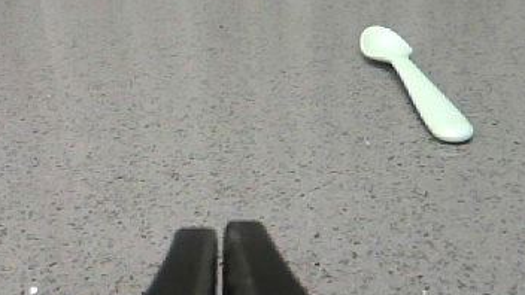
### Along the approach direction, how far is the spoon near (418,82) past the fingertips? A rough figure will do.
About 32 centimeters.

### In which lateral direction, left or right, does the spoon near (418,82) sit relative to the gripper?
Right.

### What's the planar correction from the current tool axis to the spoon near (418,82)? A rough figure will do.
13 centimeters right, 9 centimeters down.

